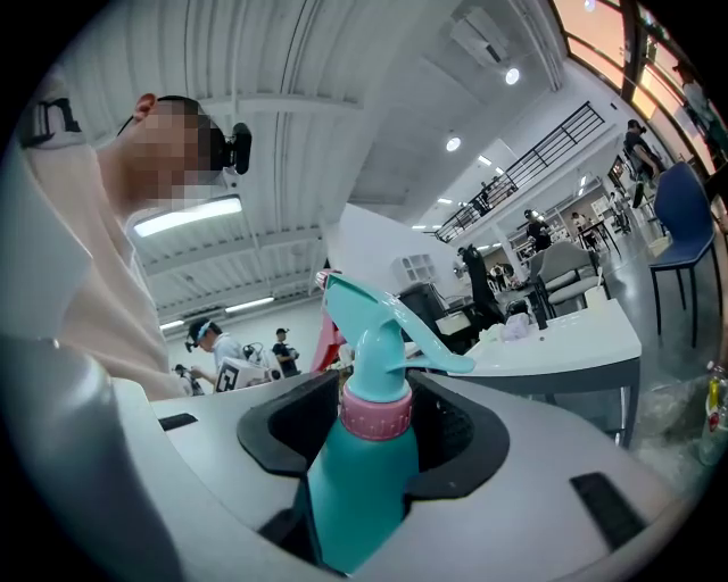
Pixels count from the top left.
What's the z-distance of the spot at pixel (250, 290) from the camera?
=> 3.51 metres.
the spot at pixel (472, 147) further from lens than the spot at pixel (429, 175)
Return a boolean.
=> False
Compare the depth of the spot at pixel (238, 334) and the spot at pixel (381, 163); which is closer to the camera?
=> The spot at pixel (238, 334).
Does the spot at pixel (353, 180) lie farther from the camera than the spot at pixel (369, 266)? Return a boolean.
=> False
How far is the spot at pixel (250, 290) away from the spot at pixel (472, 147)?
=> 8.13 metres.
